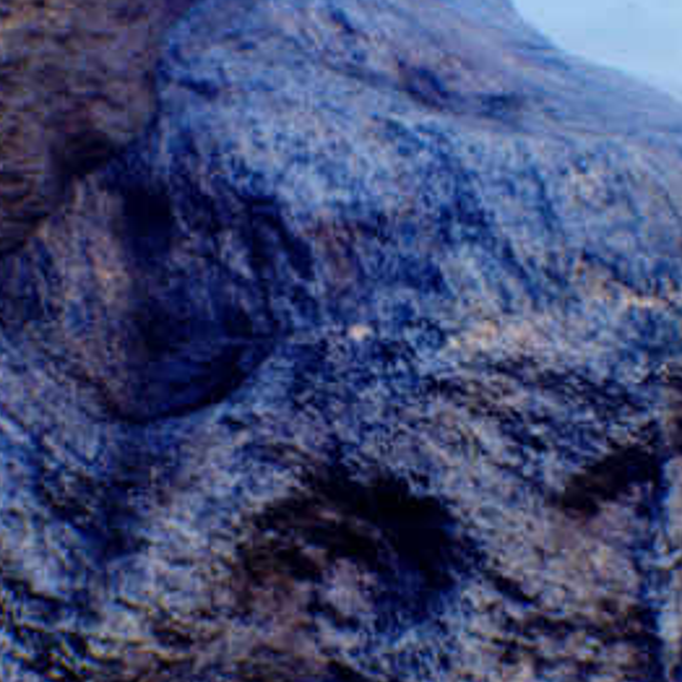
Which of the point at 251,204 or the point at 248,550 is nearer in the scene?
the point at 248,550

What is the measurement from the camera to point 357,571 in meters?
2.19

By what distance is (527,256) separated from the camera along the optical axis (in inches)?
95.6

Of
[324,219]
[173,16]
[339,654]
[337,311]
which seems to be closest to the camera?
[339,654]

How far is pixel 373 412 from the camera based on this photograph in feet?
7.53

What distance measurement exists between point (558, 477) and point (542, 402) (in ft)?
0.70

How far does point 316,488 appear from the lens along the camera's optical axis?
223 centimetres

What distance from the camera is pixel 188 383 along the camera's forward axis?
244cm

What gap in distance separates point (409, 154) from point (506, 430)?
1.00 meters

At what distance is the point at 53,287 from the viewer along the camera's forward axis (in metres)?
2.46

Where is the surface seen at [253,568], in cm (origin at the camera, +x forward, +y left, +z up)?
(210, 21, -58)

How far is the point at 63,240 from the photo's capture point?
254 cm

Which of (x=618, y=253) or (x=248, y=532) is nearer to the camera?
(x=248, y=532)

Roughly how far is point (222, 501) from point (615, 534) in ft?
3.63

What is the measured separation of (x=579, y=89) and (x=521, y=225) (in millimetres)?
2408

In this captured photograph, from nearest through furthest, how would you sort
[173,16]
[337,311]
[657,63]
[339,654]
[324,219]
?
[339,654] < [337,311] < [324,219] < [173,16] < [657,63]

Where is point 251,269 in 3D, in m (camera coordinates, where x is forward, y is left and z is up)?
(2.53, 0.26, 0.21)

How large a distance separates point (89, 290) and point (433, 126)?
1.22 metres

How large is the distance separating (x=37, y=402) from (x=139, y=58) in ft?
4.08

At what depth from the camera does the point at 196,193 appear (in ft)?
8.79

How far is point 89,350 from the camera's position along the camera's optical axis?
2461 millimetres

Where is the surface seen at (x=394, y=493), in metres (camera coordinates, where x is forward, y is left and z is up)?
(2.25, -0.15, -0.42)

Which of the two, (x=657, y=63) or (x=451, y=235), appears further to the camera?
(x=657, y=63)
